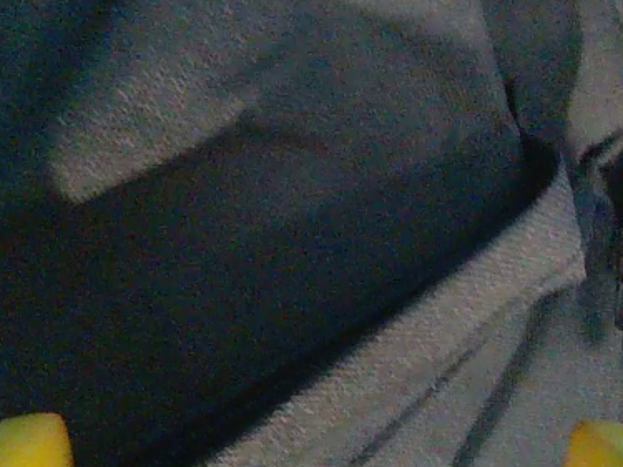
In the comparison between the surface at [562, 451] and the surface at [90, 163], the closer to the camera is the surface at [90, 163].
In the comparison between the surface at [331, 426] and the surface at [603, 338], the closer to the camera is the surface at [331, 426].
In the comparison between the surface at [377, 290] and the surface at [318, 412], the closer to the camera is the surface at [318, 412].
